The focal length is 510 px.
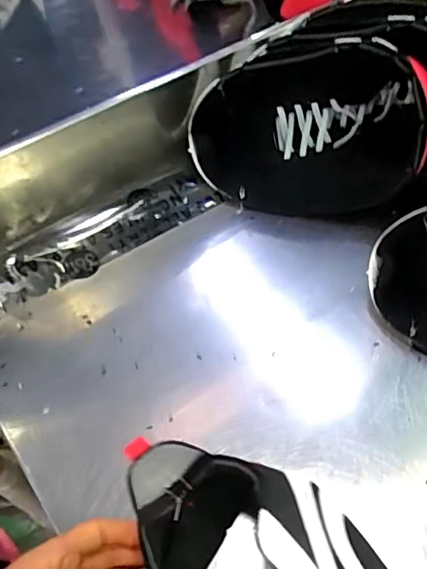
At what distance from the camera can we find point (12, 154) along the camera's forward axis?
496mm

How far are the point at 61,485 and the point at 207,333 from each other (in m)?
0.182

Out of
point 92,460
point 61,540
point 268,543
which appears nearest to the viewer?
point 268,543

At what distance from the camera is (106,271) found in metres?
0.550

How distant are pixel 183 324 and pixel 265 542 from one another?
25.3 cm

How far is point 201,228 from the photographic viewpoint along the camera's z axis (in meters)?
0.578

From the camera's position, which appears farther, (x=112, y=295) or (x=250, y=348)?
(x=112, y=295)

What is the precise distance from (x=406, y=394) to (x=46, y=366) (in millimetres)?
324

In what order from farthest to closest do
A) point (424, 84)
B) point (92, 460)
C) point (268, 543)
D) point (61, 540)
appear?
point (424, 84), point (92, 460), point (61, 540), point (268, 543)

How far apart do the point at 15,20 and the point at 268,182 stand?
84.8cm

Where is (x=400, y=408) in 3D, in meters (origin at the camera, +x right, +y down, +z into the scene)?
(0.158, 0.105, 0.402)

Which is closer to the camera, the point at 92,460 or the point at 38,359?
the point at 92,460

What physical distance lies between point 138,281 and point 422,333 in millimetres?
280

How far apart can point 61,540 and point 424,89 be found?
469 millimetres

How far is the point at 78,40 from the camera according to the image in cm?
90.3

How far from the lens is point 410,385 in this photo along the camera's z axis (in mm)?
417

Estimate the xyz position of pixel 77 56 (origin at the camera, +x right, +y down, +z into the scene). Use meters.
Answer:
(-0.183, -0.304, 0.857)

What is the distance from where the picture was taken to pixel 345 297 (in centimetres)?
48.7

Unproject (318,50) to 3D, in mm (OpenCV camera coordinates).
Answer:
(99, -202, 513)

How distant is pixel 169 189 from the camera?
61.2 centimetres

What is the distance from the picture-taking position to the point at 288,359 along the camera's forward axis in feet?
1.474

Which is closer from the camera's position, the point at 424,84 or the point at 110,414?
the point at 110,414

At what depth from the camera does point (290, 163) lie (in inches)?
23.40
